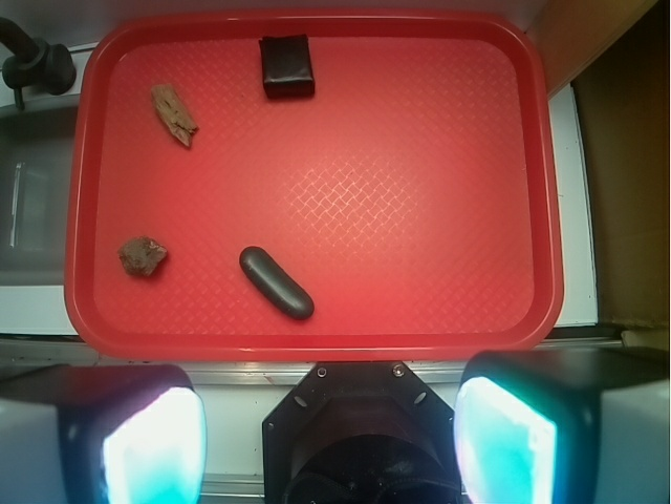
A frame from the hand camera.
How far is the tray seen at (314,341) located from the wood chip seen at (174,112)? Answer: The tray seen at (314,341) and the wood chip seen at (174,112) are 23 cm apart.
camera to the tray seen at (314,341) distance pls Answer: From the viewpoint of this photo, the tray seen at (314,341) is 28 cm away.
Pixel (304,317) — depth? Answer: From the lens, pixel (304,317) is about 28 cm away.
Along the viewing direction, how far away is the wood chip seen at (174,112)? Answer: Relative to the camera, the wood chip seen at (174,112) sits at a depth of 30 cm.
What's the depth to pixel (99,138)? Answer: In this image, the depth of pixel (99,138) is roughly 31 cm.
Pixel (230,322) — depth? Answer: The distance between the lens and pixel (230,322) is 29 cm.
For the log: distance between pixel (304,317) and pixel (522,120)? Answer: The actual distance between pixel (304,317) and pixel (522,120) is close to 26 cm.
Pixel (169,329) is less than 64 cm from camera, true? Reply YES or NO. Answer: YES
